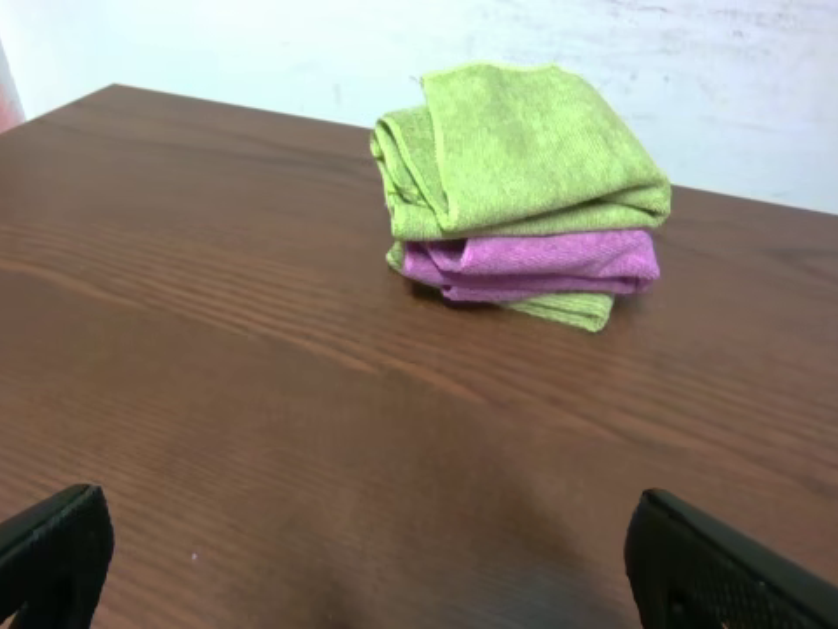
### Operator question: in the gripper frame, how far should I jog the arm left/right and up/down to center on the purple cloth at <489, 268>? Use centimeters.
7.2cm to the right / 4.5cm down

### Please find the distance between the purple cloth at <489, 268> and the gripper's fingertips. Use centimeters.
24.5cm

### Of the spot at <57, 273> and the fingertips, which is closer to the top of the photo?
the spot at <57, 273>

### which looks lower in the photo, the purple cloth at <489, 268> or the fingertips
the fingertips

